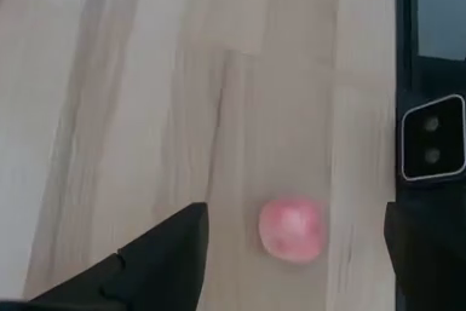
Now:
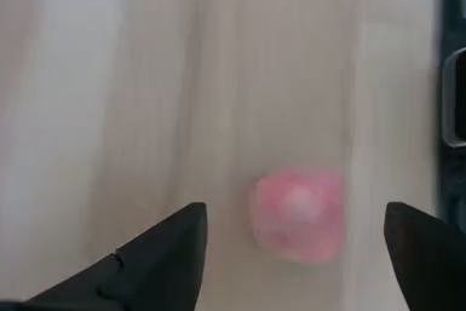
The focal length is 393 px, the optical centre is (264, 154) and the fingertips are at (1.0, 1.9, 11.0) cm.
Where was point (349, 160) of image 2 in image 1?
[330, 189]
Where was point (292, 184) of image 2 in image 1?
[288, 206]
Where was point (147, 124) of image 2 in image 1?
[189, 162]
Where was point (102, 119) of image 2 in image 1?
[159, 159]
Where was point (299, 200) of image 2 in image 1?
[293, 217]
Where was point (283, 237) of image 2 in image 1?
[282, 243]
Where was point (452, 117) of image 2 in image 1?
[403, 160]
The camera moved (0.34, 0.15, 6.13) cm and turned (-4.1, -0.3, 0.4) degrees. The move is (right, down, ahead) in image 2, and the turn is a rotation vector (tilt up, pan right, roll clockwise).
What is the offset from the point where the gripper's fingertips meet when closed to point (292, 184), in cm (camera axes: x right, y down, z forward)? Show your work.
Same point in image 1: (288, 206)
Lens distortion: small
Without the rotation = (288, 206) rotated by (4.1, 0.3, -0.4) degrees = (290, 177)
Disparity in y = 177 - 184 = -7 px, too small to triangulate
Estimated depth ~ 12.1 cm
Right of the camera = (x - centre x) * depth / focal length = (292 - 264) * 12.1 / 393 = 0.9 cm
Down from the camera = (y - centre y) * depth / focal length = (184 - 154) * 12.1 / 393 = 0.9 cm
Offset = (right, down, depth) - fingertips = (0.9, 0.9, 12.1) - (1.0, 1.9, 11.0) = (-0.1, -1.0, 1.1) cm
Would the fingertips close on that exact spot? maybe
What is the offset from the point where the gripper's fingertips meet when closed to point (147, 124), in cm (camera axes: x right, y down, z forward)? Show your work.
Same point in image 1: (189, 162)
Lens distortion: small
Without the rotation = (189, 162) rotated by (4.1, 0.3, -0.4) degrees = (191, 134)
Disparity in x = 191 - 147 = 44 px
Pixels from centre = 191 - 264 = -73 px
Depth = (focal length * move right - pixels from centre * move ahead) / disparity = (393 * 0.34 - (-73) * 6.13) / 44 = (133.62 - (-447.49)) / 44 = 581.11 / 44 = 13.2 cm
Right of the camera = (x - centre x) * depth / focal length = (147 - 264) * 13.2 / 393 = -3.9 cm
Down from the camera = (y - centre y) * depth / focal length = (124 - 154) * 13.2 / 393 = -1.0 cm
Offset = (right, down, depth) - fingertips = (-3.9, -1.0, 13.2) - (1.0, 1.9, 11.0) = (-4.9, -2.9, 2.2) cm
Would the fingertips close on that exact spot? no
